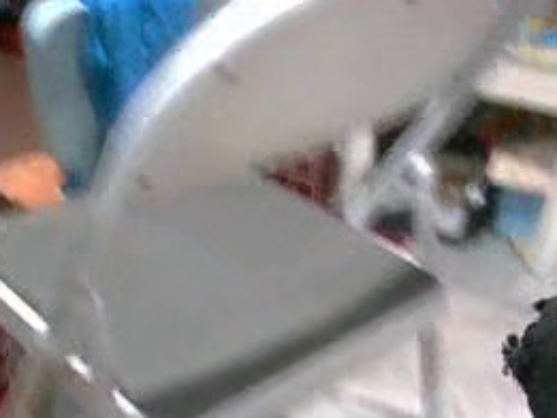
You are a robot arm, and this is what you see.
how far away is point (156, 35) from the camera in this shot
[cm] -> 92.1 cm
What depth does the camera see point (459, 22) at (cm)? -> 69.5 cm
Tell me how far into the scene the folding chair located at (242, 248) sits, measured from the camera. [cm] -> 86.5 cm
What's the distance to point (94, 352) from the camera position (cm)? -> 64.2 cm
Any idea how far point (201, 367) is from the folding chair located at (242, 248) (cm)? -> 18.5 cm
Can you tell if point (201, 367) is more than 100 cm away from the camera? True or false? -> false
